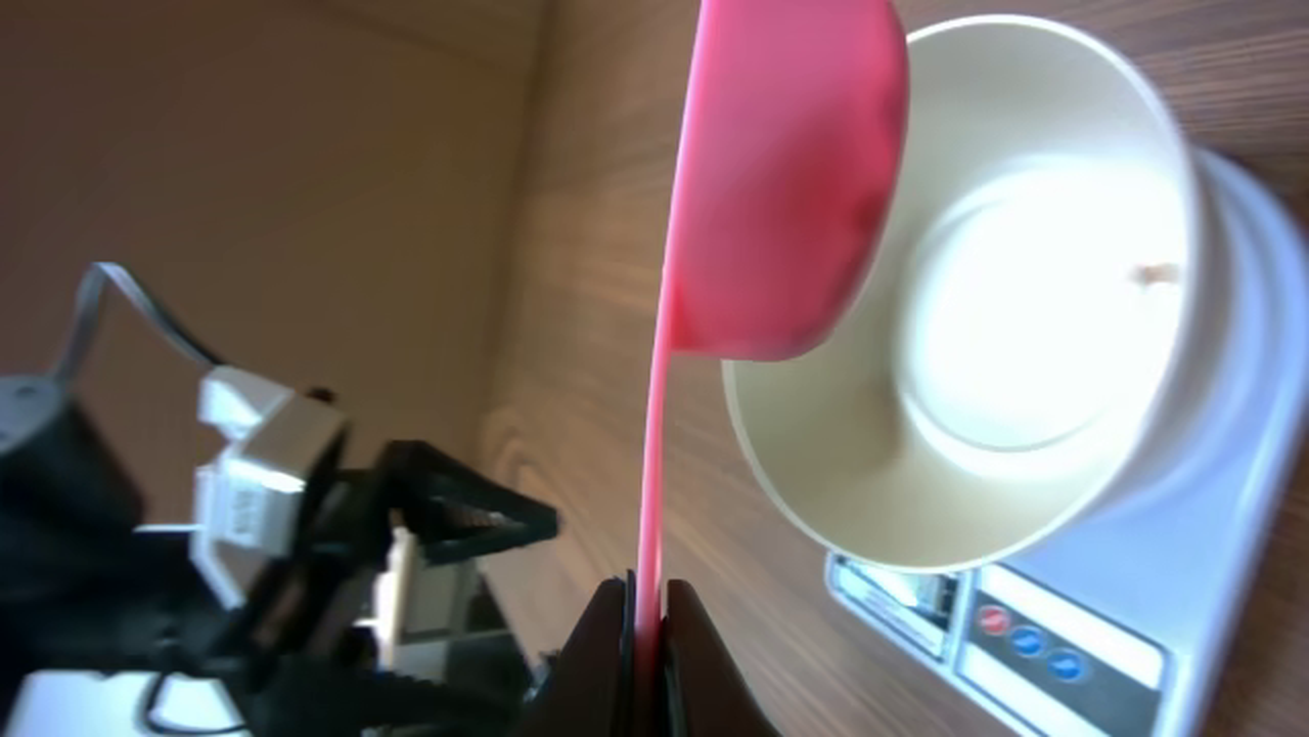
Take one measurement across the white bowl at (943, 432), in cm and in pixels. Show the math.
Physical span ≈ 15.2 cm
Edge pixels: (848, 554), (1126, 63)
Span in the image = sqrt((1126 - 848)^2 + (554 - 63)^2) = 564 px
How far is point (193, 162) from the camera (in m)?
0.767
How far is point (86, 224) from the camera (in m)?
0.745
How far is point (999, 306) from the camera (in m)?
0.243
